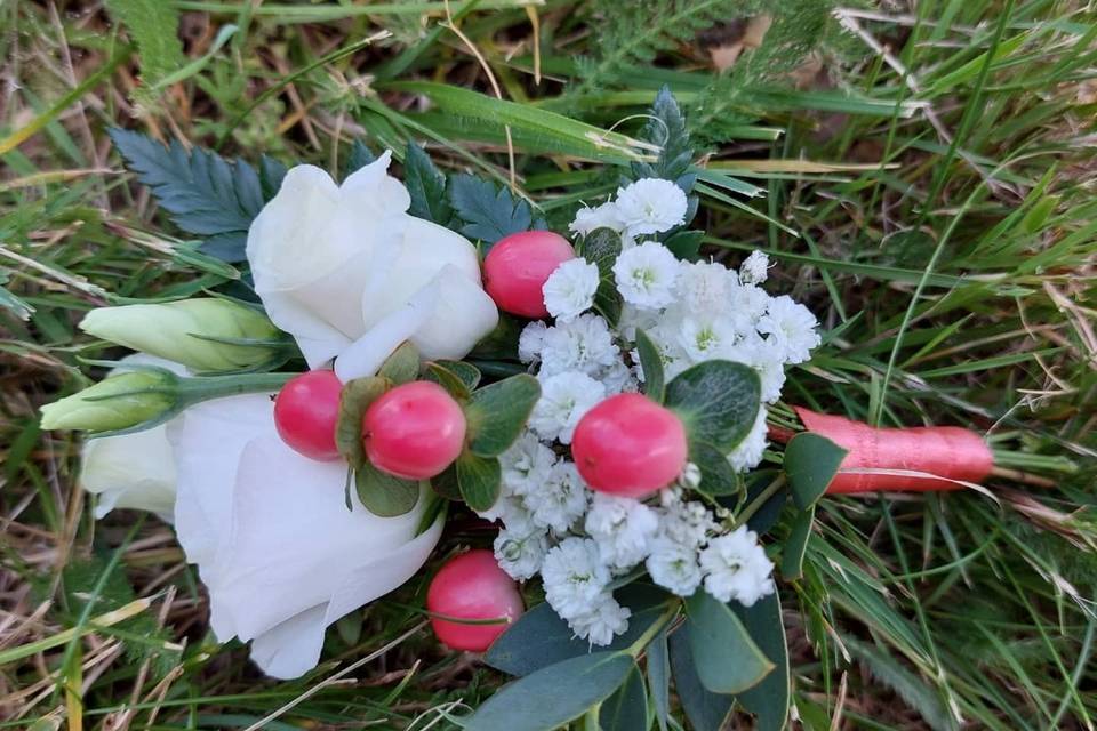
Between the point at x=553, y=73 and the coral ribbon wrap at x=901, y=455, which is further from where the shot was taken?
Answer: The farther one is the point at x=553, y=73.
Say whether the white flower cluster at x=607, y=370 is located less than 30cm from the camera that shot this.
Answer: Yes
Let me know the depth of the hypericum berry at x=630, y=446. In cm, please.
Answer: I'd estimate 12.9cm.
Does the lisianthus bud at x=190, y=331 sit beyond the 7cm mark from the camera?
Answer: Yes
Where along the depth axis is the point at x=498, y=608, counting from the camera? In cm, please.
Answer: It's 15.7cm away.
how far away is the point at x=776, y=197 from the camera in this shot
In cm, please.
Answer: Around 19.7cm.
